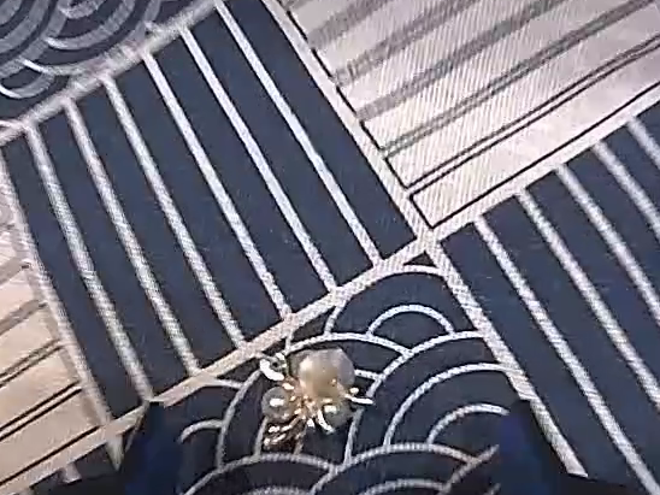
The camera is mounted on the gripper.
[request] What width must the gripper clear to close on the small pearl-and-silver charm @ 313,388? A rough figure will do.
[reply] 2 centimetres
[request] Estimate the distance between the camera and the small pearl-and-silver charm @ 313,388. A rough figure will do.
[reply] 14 centimetres
